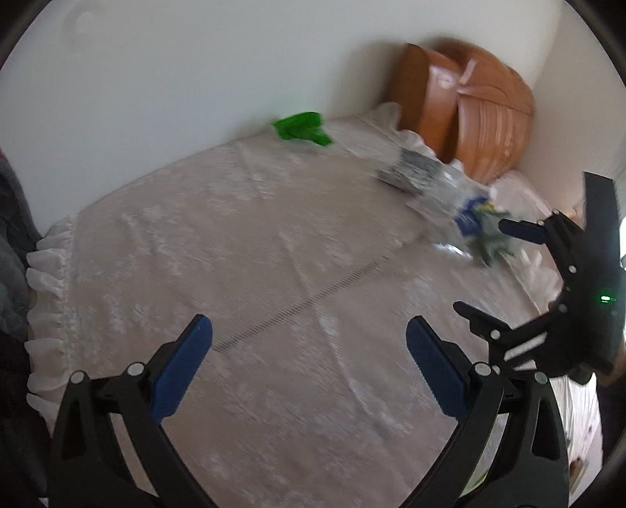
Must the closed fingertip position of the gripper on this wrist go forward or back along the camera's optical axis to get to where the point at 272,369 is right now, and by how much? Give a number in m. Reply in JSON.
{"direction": "forward", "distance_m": 0.055}

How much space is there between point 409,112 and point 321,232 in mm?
333

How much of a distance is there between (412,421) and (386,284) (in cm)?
14.3

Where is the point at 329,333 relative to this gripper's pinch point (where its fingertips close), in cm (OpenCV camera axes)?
(1.8, 3.5, 7.7)

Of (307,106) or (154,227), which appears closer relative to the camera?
(154,227)

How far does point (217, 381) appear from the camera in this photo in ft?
0.569

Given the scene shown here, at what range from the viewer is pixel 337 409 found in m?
0.173

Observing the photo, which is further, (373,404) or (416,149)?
(416,149)

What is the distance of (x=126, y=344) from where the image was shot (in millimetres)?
173

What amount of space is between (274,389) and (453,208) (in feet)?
0.880

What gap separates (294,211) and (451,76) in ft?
1.406

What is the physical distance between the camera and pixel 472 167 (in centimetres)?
55.3

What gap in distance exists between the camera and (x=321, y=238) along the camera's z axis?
25.8 centimetres

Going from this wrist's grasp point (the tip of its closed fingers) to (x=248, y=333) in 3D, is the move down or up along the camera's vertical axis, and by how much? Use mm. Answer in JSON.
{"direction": "down", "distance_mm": 34}

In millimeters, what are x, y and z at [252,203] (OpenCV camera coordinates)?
(-67, -61, 276)

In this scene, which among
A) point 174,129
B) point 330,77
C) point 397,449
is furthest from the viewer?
point 330,77

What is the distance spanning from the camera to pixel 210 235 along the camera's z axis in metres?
0.248

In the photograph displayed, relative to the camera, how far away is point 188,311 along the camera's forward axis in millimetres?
202

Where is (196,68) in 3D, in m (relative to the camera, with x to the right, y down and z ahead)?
(-0.152, -0.253, 0.226)

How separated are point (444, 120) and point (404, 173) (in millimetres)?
232

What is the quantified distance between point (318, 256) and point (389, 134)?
312 millimetres

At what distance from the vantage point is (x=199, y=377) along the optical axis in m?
0.173

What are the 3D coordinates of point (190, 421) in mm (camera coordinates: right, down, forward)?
(-100, 141, 151)

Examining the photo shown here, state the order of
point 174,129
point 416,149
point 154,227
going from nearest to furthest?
point 154,227 → point 174,129 → point 416,149

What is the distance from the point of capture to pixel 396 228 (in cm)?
27.8

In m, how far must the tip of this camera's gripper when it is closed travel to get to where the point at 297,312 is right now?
0.087

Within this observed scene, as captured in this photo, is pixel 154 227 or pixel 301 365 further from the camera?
pixel 154 227
